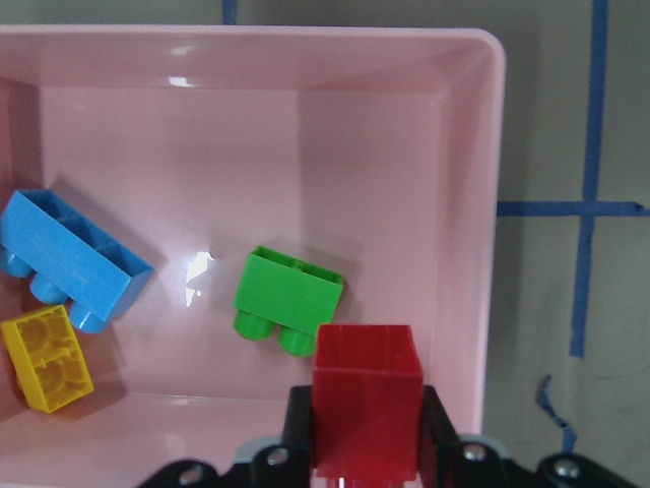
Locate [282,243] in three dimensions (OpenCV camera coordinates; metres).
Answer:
(-0.031, 0.000, 0.329)

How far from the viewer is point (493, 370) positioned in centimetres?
33.6

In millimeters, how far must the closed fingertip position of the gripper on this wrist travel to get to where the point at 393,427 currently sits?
27

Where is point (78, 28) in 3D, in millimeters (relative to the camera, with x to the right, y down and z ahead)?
(-116, -101, 220)

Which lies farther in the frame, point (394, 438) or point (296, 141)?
point (296, 141)

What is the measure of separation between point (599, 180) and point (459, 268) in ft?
0.416

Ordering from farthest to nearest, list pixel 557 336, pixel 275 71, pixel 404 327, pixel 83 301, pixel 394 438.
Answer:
pixel 557 336
pixel 83 301
pixel 275 71
pixel 404 327
pixel 394 438

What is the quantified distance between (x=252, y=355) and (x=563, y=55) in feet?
0.958

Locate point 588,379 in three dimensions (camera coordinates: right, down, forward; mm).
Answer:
(185, 96, 333)

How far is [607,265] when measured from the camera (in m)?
0.321

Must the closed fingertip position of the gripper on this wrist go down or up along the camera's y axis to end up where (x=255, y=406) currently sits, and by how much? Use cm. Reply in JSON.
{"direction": "down", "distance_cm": 5.9}

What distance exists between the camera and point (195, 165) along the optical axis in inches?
12.80

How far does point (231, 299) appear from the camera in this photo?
1.107ft

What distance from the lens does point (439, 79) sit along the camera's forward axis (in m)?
0.277

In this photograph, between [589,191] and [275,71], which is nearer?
[275,71]

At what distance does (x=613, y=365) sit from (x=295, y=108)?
0.932 feet

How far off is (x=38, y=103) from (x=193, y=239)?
0.467 ft

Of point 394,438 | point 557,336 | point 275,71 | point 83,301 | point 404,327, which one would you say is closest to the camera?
point 394,438

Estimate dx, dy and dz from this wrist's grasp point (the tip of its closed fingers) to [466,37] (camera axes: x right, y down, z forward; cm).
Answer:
(5.0, -14.9, 4.9)

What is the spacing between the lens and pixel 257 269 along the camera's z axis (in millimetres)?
299

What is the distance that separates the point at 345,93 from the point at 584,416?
0.282 metres

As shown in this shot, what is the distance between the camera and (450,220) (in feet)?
0.969

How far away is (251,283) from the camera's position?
300 millimetres

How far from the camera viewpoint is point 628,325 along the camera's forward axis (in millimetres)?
326

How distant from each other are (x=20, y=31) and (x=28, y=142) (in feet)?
0.424

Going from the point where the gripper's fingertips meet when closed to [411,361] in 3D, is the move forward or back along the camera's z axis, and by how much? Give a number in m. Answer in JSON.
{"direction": "back", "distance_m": 0.019}

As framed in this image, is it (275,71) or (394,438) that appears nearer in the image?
(394,438)
